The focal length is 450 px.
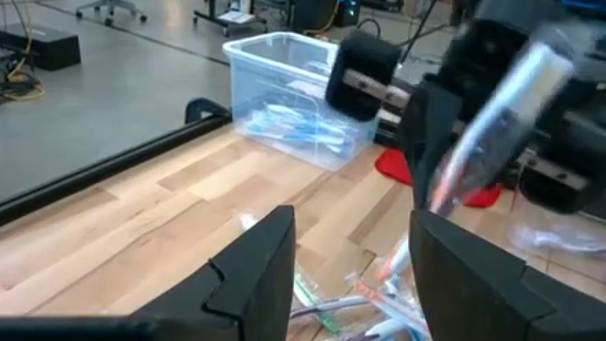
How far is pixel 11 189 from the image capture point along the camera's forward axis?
6.276ft

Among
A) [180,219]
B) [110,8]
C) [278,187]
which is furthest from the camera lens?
[110,8]

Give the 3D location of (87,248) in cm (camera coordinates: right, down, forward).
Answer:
(-23.3, 8.3, 48.8)

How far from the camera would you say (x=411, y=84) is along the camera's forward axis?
302 mm

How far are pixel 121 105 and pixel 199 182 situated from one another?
234.2 cm

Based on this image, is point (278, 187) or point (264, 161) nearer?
point (278, 187)

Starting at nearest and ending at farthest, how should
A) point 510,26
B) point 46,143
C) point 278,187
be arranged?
point 510,26
point 278,187
point 46,143

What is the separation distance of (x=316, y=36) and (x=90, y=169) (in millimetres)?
4145

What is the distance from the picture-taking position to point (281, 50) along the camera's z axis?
795 millimetres

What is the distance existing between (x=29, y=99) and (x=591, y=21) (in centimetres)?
283.4

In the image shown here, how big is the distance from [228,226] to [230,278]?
1.591 feet

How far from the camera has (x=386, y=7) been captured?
502.7cm

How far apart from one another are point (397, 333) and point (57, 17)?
177.86 inches

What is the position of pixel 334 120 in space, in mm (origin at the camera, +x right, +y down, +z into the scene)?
(47, -76, 666)

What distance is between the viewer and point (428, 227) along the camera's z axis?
0.094 metres

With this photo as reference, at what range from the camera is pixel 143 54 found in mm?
3551

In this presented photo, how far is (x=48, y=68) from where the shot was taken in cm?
304.0

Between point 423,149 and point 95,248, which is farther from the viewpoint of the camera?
point 95,248

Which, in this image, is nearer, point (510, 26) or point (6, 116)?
point (510, 26)

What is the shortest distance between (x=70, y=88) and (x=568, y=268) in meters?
2.991

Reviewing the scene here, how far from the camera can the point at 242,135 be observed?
76.0 centimetres

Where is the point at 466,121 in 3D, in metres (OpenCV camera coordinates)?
(0.104, -0.031, 0.279)

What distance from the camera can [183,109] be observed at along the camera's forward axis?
9.005ft
